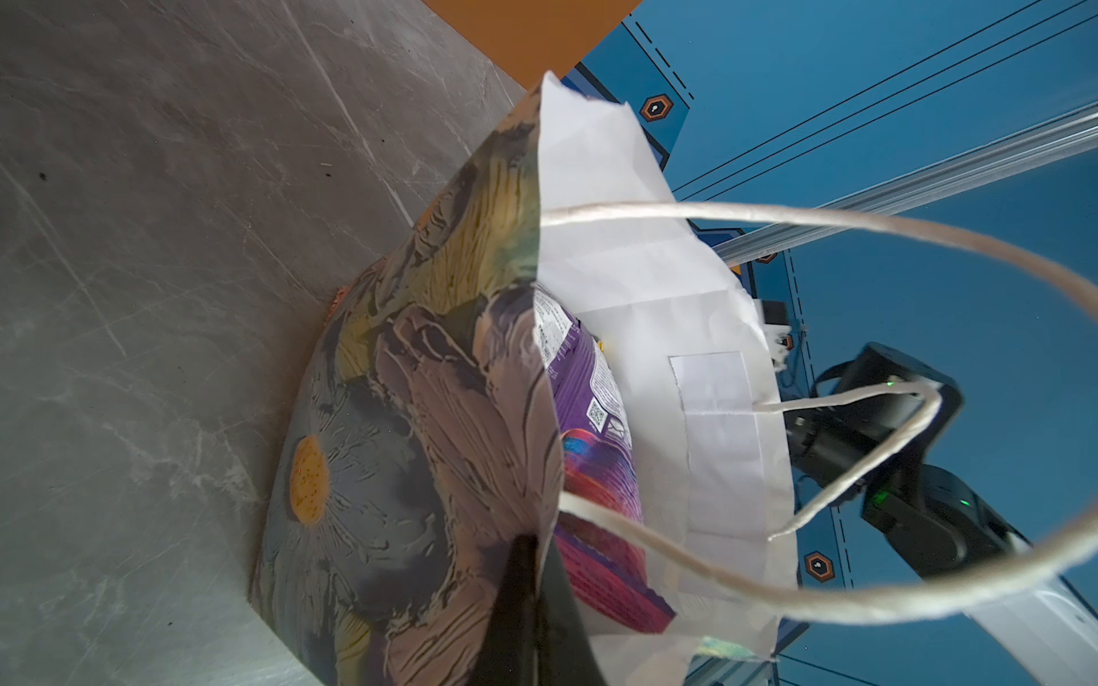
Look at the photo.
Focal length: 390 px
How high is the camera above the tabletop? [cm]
32.2 centimeters.
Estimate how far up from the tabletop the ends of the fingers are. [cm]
24.5 centimeters.
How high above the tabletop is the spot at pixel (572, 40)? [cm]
8.8 centimeters.
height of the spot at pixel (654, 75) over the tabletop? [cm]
13.3 centimeters.
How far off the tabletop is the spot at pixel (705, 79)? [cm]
17.7 centimeters.
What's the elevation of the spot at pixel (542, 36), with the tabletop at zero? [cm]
6.7 centimeters.
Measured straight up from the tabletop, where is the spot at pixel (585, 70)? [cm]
7.4 centimeters.
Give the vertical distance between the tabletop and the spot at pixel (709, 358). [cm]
21.2 centimeters.
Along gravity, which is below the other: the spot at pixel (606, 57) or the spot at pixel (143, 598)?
The spot at pixel (143, 598).
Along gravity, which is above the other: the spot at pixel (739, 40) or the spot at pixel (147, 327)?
The spot at pixel (739, 40).
